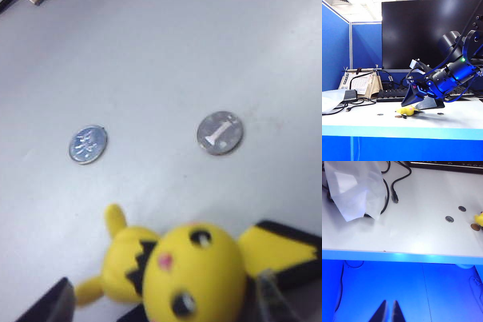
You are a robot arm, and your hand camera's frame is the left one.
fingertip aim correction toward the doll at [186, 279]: right 0.6 centimeters and up 0.0 centimeters
